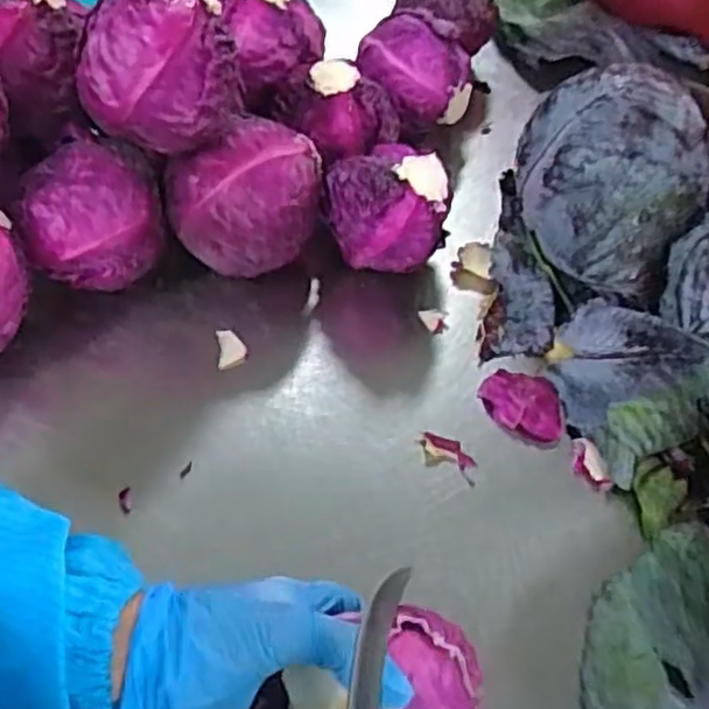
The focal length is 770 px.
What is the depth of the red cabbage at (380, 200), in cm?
58.6
